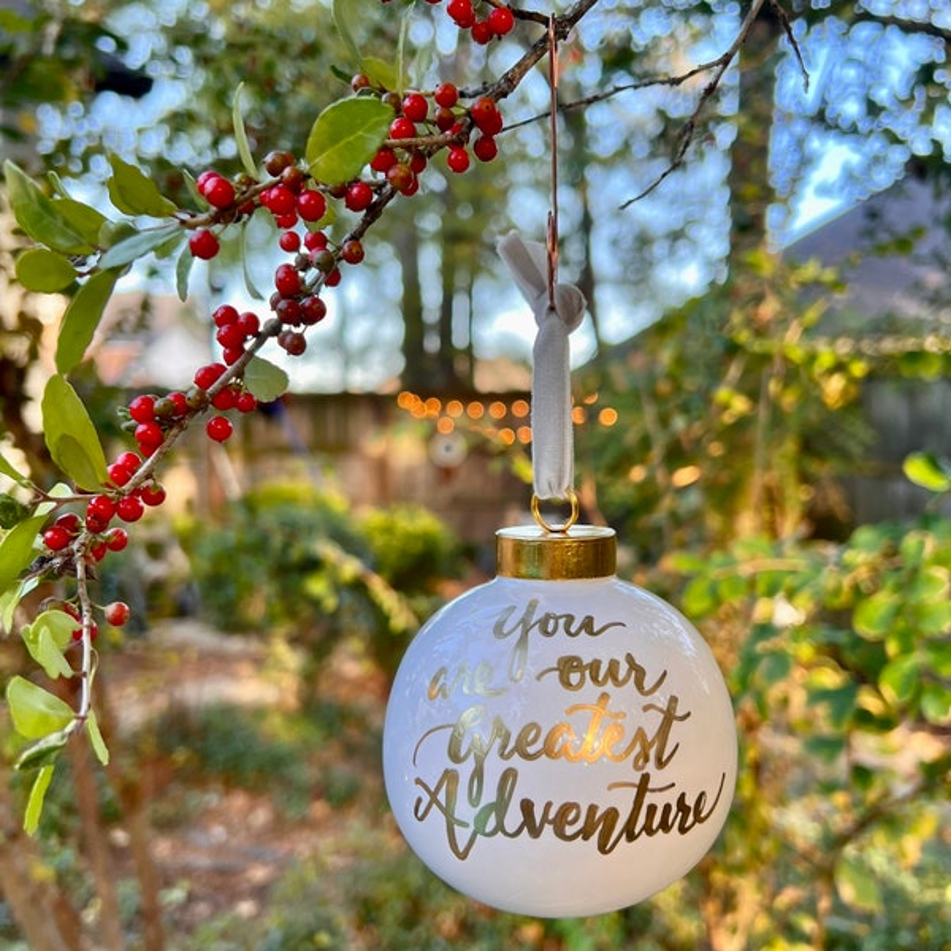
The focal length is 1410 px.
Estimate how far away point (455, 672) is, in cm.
32.5
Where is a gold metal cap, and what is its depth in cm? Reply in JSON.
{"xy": [557, 552], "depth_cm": 33.1}
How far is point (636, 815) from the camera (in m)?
0.318
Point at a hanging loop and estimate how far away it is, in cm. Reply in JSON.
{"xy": [555, 167], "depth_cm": 31.9}
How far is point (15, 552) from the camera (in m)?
0.266
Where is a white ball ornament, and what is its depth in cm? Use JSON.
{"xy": [558, 736], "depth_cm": 31.4}
